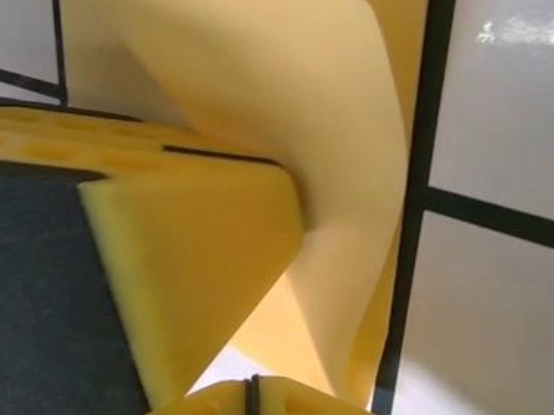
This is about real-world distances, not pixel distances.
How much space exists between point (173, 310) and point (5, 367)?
0.079 feet

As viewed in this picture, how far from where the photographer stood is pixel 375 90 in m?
0.09

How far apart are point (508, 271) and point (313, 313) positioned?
3.9 centimetres

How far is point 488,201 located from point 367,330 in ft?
0.11

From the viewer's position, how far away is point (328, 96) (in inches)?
3.78

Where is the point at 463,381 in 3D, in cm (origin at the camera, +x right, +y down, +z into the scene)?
(3.0, 2.8, 9.6)

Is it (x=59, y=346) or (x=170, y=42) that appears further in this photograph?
(x=170, y=42)

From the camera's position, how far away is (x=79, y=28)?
0.450 feet

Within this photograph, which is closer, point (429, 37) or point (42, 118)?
point (429, 37)

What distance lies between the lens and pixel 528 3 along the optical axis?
0.246 feet

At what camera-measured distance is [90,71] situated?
0.14 meters

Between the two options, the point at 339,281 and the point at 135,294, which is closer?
the point at 135,294

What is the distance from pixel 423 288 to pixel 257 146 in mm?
39

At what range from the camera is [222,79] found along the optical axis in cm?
10.9

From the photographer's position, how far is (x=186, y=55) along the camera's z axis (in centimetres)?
11.2

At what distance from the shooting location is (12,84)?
0.542 feet

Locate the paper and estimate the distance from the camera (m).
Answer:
(256, 28), 0.099 m

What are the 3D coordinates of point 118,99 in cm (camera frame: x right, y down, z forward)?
(-3.7, -2.5, 13.5)
